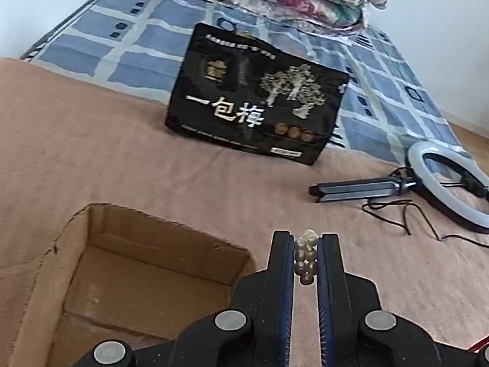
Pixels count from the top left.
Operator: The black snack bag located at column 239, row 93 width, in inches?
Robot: approximately 5.9 in
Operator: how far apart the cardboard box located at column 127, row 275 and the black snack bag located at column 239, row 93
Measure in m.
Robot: approximately 0.286 m
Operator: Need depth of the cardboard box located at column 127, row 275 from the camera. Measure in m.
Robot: approximately 0.327 m
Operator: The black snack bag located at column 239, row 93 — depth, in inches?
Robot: approximately 20.5 in
